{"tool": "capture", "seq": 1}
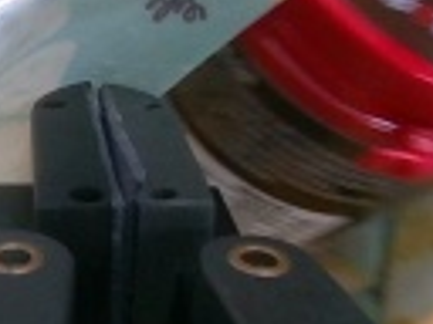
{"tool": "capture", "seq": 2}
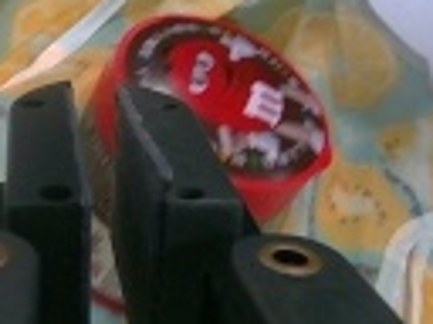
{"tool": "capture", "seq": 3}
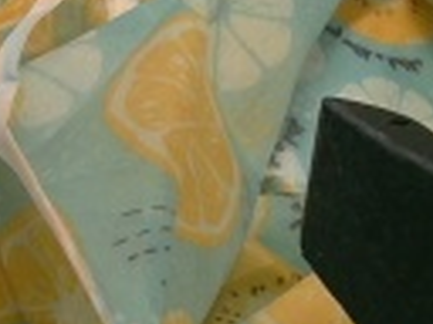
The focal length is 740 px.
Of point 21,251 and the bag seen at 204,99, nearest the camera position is point 21,251.
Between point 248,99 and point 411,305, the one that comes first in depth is point 411,305.
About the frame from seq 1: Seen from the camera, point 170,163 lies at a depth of 9.0 centimeters.
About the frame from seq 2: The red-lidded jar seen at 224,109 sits 19.9 centimeters from the camera.
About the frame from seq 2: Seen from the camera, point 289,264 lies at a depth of 8.3 centimeters.
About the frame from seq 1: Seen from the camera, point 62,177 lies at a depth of 8.5 centimeters.
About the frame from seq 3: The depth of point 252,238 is 18.5 centimeters.
